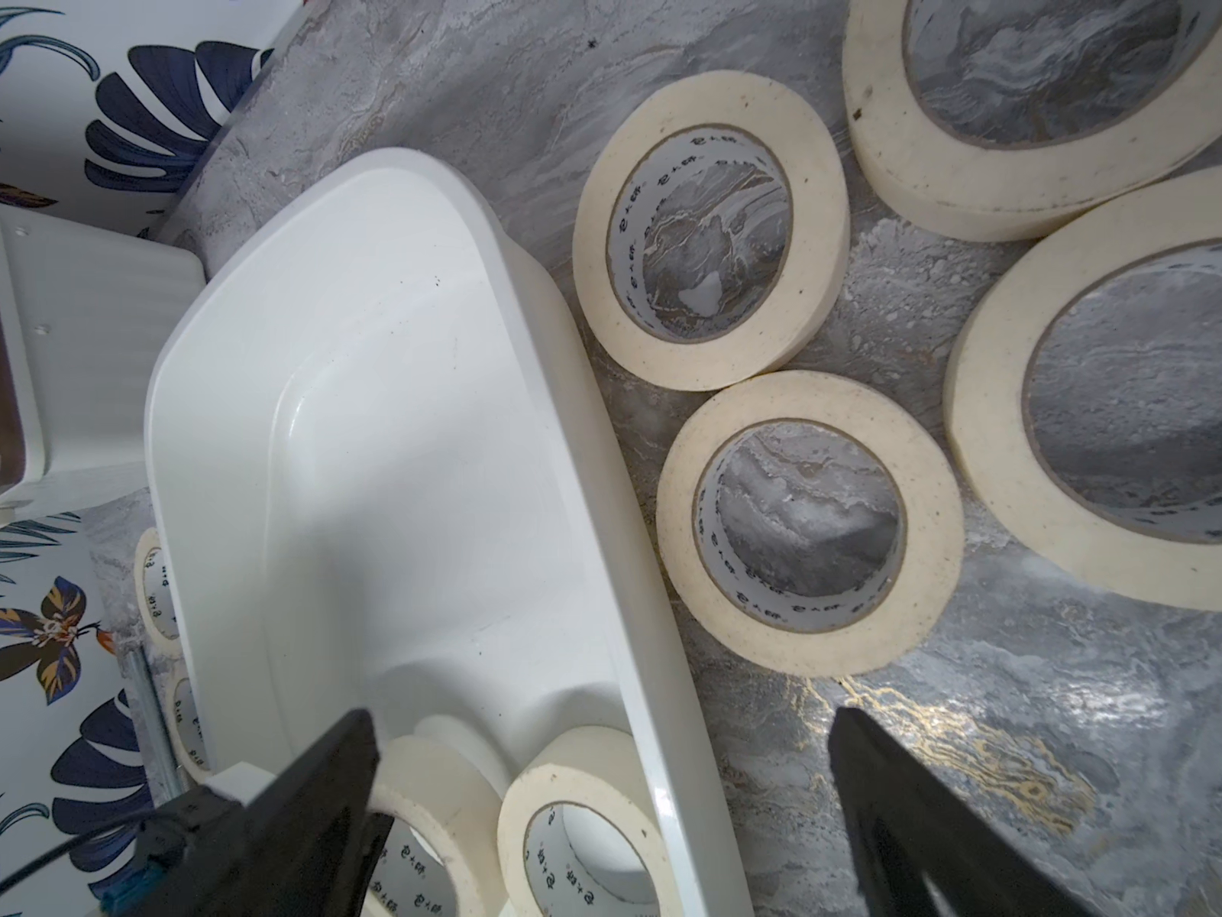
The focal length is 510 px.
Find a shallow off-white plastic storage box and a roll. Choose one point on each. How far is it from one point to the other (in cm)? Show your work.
Shallow off-white plastic storage box: pixel (415, 565), depth ≈ 35.0 cm
Roll: pixel (716, 119), depth ≈ 20.4 cm
Offset in the image plane ≈ 26.2 cm
Depth offset = 35.0 - 20.4 = 14.6 cm
Total distance = √(offset in the image plane² + depth offset²) = √(26.2² + 14.6²) = 30.0 cm
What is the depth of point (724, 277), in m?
0.242
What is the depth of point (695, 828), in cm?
18.8
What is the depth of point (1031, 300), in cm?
16.3
